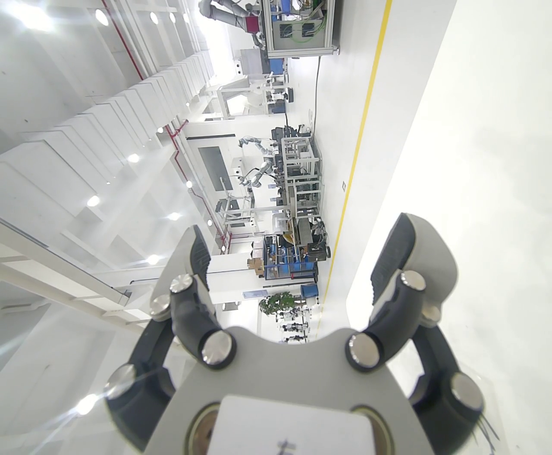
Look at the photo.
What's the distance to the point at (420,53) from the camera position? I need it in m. 1.21 m
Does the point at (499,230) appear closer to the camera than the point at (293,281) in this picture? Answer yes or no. Yes
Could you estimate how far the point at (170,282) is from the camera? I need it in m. 0.09 m
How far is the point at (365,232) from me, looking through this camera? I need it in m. 2.24 m
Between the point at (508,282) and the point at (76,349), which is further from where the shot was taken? The point at (76,349)
